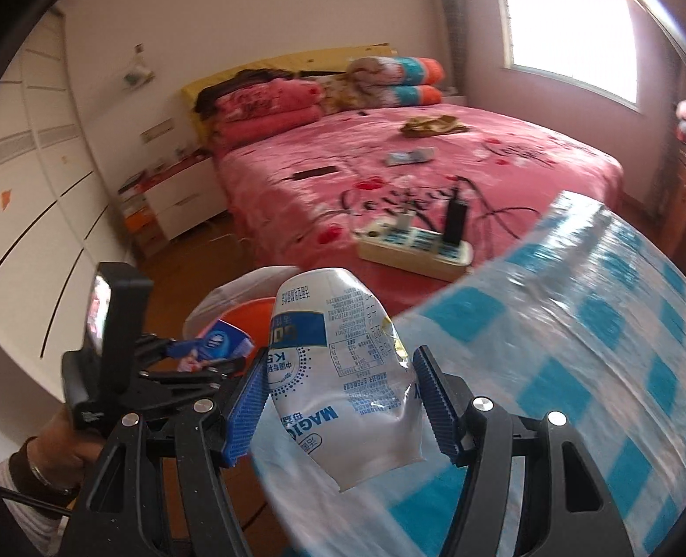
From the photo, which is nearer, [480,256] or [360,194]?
[480,256]

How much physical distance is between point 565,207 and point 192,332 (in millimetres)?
656

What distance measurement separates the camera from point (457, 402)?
0.245 feet

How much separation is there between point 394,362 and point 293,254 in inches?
18.53

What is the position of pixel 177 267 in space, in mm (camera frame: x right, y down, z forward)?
(-976, -69, 1377)

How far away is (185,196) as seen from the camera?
1.464 meters

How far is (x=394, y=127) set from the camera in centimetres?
111.1

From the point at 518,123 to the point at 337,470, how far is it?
1.855 metres

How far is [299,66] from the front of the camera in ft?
5.266

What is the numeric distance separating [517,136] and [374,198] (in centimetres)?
90.5

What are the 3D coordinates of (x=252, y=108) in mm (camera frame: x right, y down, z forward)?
(-509, -953, 1229)

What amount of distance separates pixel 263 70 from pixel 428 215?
5.254 ft

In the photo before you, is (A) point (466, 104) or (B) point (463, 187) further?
(A) point (466, 104)

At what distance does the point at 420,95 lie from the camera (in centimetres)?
162.0

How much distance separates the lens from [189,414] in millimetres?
64

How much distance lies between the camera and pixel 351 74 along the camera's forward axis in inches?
64.09

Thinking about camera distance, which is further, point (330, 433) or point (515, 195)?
point (515, 195)

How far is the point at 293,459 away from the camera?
5.64 inches

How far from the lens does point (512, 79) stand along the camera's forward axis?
1707 mm

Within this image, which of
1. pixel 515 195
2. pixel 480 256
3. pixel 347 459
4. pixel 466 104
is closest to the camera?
pixel 347 459

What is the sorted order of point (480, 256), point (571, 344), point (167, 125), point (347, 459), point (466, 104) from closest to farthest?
point (347, 459), point (571, 344), point (480, 256), point (167, 125), point (466, 104)

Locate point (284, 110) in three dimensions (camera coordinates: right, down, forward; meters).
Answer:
(-0.347, -0.996, 1.349)

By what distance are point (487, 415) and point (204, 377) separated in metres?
0.199
